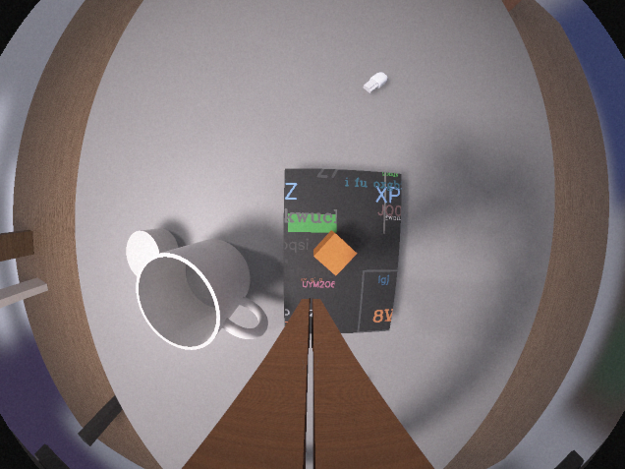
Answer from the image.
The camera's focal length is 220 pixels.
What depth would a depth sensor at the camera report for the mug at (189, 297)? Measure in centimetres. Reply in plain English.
The mug at (189, 297) appears at a camera distance of 23.2 cm.

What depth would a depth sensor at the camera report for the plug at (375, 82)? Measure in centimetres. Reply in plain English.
The plug at (375, 82) appears at a camera distance of 21.4 cm.

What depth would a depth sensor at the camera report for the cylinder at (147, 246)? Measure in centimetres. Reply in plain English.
The cylinder at (147, 246) appears at a camera distance of 20.2 cm.

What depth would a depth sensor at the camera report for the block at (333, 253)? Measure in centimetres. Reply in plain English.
The block at (333, 253) appears at a camera distance of 18.4 cm.

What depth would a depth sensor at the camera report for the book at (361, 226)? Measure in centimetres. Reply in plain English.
The book at (361, 226) appears at a camera distance of 21.4 cm.

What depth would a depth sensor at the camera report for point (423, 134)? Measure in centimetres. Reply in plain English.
Point (423, 134) appears at a camera distance of 23.2 cm.

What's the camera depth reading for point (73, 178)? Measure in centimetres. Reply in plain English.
From where the picture was taken, point (73, 178) is about 104.3 cm away.

